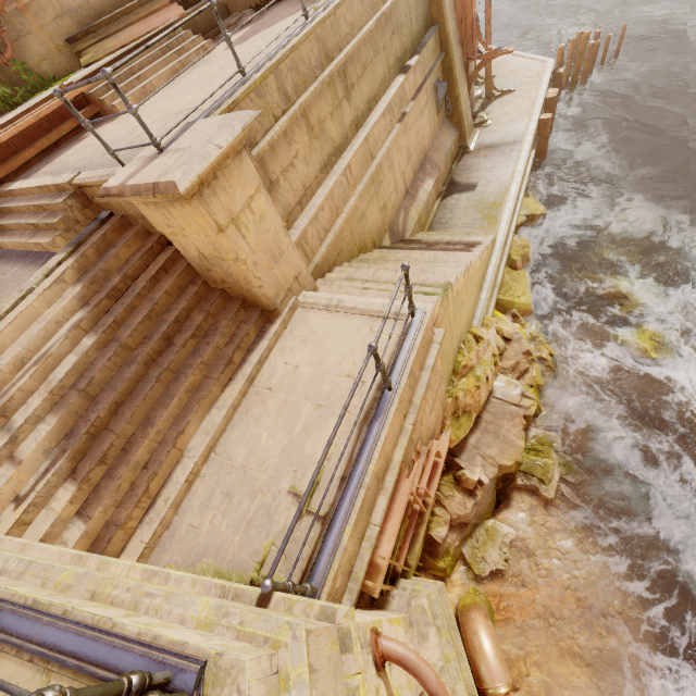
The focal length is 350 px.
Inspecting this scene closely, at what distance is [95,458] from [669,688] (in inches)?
370

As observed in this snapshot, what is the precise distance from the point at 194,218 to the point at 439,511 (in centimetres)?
657

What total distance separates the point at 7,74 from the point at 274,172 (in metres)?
8.02

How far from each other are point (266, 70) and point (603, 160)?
14.8 meters

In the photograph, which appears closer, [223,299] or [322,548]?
[322,548]

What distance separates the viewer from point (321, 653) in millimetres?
2053

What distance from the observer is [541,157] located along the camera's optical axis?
13.8 meters

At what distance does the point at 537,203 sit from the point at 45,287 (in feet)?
46.5

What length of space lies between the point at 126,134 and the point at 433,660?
935cm

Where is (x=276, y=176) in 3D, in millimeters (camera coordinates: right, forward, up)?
(-1215, 5938, 2922)

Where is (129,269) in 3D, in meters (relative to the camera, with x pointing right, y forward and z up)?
(-3.34, 5.34, 1.21)

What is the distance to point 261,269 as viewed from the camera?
5.06 m

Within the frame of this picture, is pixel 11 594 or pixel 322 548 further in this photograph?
pixel 322 548

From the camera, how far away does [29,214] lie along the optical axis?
599 cm

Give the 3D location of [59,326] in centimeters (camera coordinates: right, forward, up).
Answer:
(-408, 491, 30)

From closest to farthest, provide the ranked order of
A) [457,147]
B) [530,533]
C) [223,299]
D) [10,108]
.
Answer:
[223,299] → [530,533] → [10,108] → [457,147]

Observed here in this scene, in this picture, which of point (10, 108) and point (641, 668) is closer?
point (641, 668)

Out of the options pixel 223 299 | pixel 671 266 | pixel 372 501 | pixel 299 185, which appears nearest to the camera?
pixel 372 501

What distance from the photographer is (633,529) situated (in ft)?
22.5

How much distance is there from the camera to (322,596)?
331cm

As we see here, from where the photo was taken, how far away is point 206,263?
5062 mm

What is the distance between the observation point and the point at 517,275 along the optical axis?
10.6 m

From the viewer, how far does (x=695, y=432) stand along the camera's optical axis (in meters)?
7.49
